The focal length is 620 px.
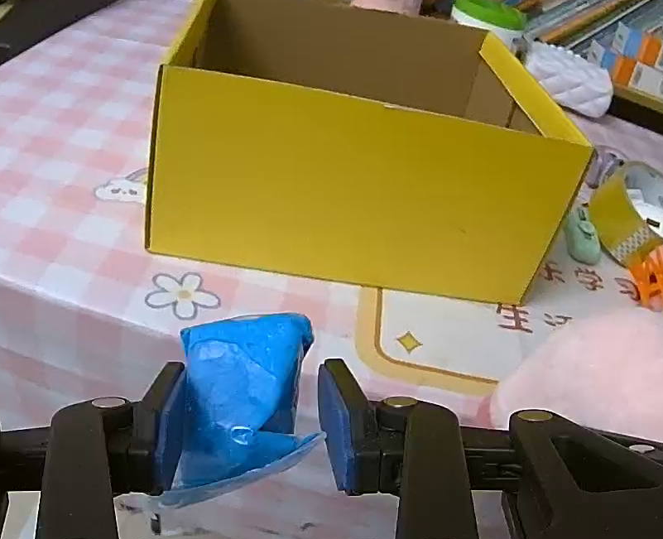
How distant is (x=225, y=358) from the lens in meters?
0.144

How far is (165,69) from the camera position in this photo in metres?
0.286

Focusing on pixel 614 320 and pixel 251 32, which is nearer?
pixel 614 320

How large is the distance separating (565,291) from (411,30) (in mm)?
251

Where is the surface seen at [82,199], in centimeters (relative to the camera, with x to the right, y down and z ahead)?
(-16.3, -4.5, 38.1)

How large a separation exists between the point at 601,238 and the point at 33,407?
1.475 ft

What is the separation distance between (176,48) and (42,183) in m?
0.152

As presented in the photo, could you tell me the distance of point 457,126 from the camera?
31.6 cm

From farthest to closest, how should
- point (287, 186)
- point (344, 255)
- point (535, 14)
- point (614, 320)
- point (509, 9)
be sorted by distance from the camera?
point (535, 14) > point (509, 9) > point (344, 255) > point (287, 186) > point (614, 320)

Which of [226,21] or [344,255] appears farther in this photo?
[226,21]

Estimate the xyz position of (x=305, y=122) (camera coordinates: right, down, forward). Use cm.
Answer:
(-1.3, -7.6, 31.2)

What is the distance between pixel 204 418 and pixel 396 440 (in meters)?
0.051

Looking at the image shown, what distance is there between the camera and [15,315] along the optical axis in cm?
32.2

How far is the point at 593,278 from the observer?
0.454 metres

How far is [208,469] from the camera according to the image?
0.133 meters

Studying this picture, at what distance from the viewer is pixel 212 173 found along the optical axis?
326mm

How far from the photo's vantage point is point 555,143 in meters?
0.324

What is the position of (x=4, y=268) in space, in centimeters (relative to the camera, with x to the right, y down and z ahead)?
(-18.4, 0.2, 31.6)

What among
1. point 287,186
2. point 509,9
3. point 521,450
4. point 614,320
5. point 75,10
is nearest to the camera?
point 521,450

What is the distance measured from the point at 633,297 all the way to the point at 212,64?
395 mm

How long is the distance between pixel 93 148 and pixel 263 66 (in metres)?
0.163

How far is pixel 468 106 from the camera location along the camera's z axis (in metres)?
0.531

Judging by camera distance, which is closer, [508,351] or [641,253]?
[508,351]
